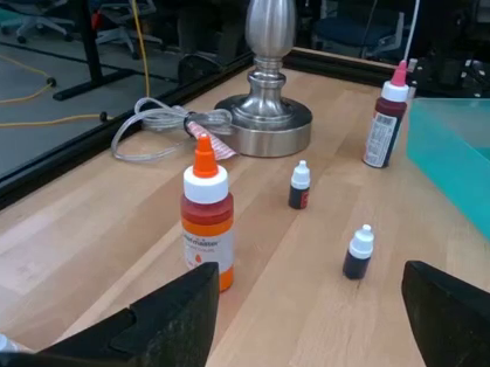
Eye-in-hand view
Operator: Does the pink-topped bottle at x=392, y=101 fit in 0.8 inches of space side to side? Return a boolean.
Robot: False
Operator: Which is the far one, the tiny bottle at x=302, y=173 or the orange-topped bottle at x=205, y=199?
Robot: tiny bottle
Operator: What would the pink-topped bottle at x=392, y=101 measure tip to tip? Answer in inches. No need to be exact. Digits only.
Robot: 5
